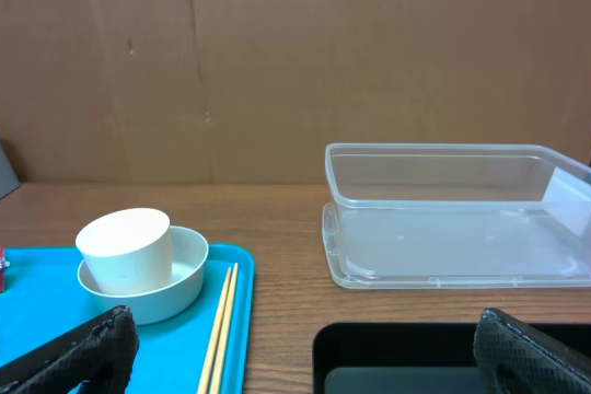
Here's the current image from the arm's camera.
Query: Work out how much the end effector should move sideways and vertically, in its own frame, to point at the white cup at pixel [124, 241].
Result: In the gripper frame, pointing the fingers straight at the white cup at pixel [124, 241] calls for a shift of 162mm left and 96mm down.
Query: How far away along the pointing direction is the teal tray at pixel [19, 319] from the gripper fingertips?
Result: Moving straight along its axis, the tool tip reaches the level of the teal tray at pixel [19, 319] after 185mm.
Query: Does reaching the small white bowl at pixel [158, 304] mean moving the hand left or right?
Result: The lateral correction needed for the small white bowl at pixel [158, 304] is to the left.
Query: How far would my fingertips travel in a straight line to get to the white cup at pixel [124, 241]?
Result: The white cup at pixel [124, 241] is located 272mm from the end effector's fingertips.
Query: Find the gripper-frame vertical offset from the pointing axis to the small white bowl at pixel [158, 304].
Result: In the gripper's own frame, the vertical correction needed to align with the small white bowl at pixel [158, 304] is 152mm down.
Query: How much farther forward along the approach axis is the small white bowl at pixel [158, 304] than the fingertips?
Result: To be level with the small white bowl at pixel [158, 304], the gripper must still advance 178mm.
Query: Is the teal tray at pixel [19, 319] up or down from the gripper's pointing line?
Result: To aim directly at the teal tray at pixel [19, 319], the end effector must shift, in its own frame, down.
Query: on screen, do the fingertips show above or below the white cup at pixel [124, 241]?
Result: In the picture, the fingertips are below the white cup at pixel [124, 241].
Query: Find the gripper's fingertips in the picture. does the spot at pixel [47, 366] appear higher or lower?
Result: The spot at pixel [47, 366] is lower in the picture.
